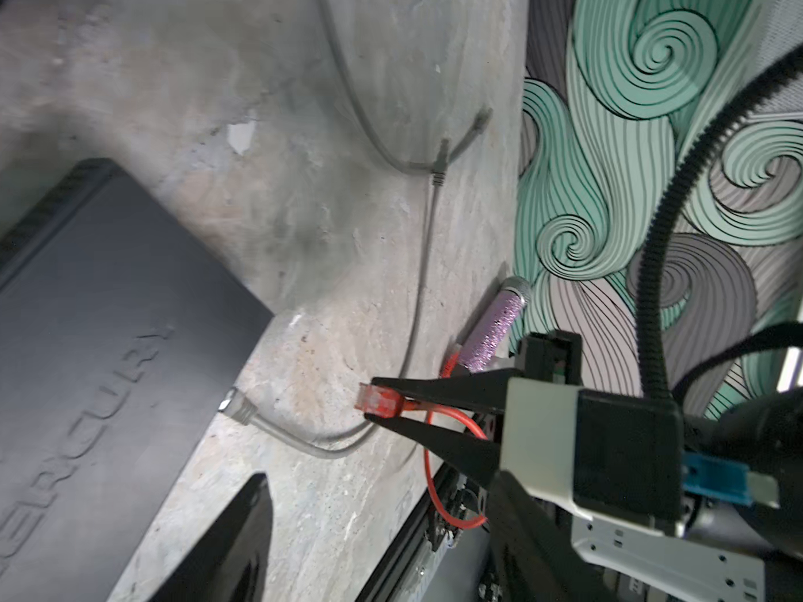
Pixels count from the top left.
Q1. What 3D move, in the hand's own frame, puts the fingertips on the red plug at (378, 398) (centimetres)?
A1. 0.1 to the right, 5.2 down, 8.2 forward

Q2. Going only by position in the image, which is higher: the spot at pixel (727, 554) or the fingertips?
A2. the fingertips

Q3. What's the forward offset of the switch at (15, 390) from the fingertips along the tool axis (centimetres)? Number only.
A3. 3.3

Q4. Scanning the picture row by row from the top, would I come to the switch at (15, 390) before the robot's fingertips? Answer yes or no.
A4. yes

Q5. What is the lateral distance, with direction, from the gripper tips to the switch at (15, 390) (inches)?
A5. 4.5 to the left

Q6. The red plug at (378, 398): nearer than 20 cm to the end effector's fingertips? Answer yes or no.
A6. yes

